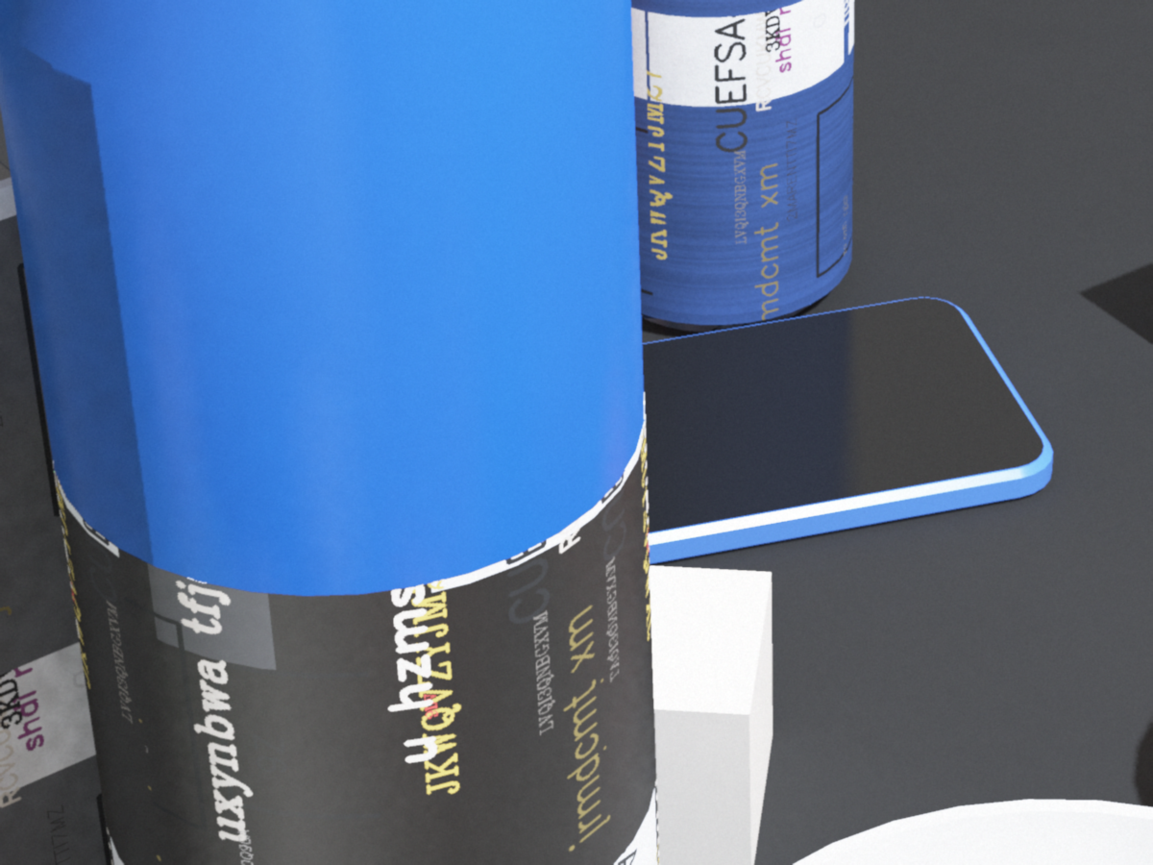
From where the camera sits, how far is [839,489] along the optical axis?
0.756 meters

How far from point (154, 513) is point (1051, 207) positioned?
1.377 feet

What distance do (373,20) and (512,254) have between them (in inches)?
1.60

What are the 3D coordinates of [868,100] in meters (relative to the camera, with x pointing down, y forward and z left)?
(-0.086, 0.912, -0.075)

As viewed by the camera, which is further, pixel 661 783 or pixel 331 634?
pixel 661 783

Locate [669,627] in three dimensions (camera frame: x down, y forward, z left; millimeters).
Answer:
(37, 667, -18)

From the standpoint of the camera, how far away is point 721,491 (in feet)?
2.485

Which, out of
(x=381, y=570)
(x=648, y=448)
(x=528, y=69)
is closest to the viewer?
(x=528, y=69)

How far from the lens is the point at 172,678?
1.660 feet

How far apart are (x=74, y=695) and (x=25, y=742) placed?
0.035 ft

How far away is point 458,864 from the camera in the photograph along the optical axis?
519 millimetres

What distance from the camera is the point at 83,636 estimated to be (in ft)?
1.731

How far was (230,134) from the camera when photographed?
44.7 centimetres

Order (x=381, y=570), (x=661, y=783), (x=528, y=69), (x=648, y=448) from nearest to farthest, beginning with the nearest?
(x=528, y=69) < (x=381, y=570) < (x=661, y=783) < (x=648, y=448)

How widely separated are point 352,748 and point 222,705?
0.019 metres

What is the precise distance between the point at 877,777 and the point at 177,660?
0.731 feet

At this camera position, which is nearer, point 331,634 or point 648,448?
point 331,634

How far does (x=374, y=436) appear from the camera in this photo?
18.66 inches

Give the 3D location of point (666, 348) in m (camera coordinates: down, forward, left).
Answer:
(-0.019, 0.804, -0.020)

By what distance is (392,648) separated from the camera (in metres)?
0.494

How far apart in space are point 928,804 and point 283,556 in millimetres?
233

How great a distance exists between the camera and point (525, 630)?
1.648ft

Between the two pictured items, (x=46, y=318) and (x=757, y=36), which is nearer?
(x=46, y=318)
